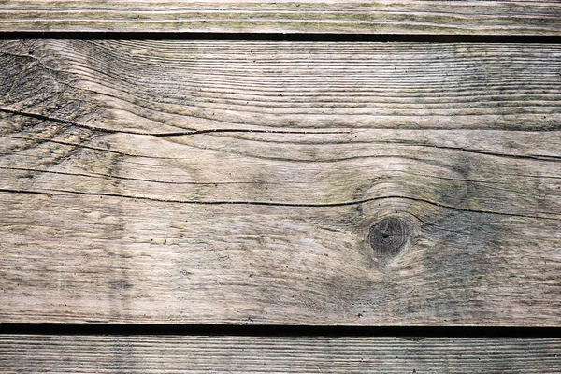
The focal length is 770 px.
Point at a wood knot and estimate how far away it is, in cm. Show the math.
Location: (390, 237)
Endpoints: (375, 252), (406, 220)
Size in the image = sqrt((406 - 375)^2 + (252 - 220)^2) = 45 px
Actual size ≈ 2.2 cm
Depth = focal length * actual size / size in the image = 770 * 2.2 / 45 = 37.6 cm
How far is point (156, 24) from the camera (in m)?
0.385
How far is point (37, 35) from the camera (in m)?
0.383
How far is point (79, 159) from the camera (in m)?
0.378
